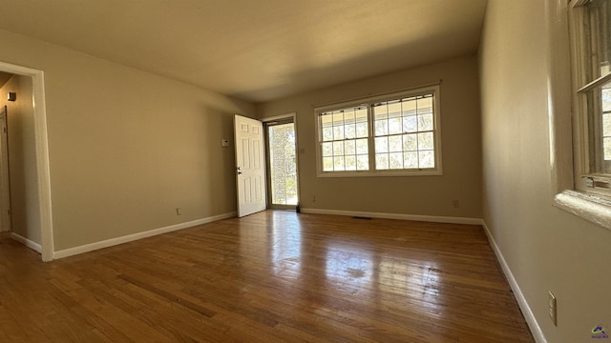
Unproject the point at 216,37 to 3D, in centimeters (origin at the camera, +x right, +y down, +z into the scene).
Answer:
(-106, -159, 290)

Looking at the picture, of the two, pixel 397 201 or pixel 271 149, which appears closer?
pixel 397 201

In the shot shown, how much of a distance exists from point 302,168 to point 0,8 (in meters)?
4.33

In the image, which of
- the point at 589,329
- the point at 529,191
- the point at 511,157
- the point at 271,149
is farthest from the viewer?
the point at 271,149

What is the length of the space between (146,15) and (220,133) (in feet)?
8.72

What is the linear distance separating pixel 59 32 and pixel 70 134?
3.74 feet

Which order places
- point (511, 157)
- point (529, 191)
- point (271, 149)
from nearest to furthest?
point (529, 191)
point (511, 157)
point (271, 149)

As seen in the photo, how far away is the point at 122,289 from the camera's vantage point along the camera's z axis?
6.70 feet

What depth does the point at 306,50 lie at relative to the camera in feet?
10.9

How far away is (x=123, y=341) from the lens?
140cm

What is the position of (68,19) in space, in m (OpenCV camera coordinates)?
(-2.38, -1.53, 2.45)

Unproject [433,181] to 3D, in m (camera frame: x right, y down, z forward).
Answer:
(2.09, 0.16, 3.98)

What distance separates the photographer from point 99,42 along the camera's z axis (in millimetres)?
2896

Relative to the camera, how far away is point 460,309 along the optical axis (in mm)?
1575

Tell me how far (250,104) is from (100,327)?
4944 mm

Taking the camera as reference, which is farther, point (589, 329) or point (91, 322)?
point (91, 322)

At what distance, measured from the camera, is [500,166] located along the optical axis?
84.9 inches

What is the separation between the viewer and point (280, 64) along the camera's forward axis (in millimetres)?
3713

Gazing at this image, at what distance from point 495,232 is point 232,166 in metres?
4.54

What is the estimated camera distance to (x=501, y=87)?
1983 millimetres

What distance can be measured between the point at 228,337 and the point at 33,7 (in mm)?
3334

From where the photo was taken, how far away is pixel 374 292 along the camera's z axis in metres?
1.82

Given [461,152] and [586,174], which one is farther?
[461,152]
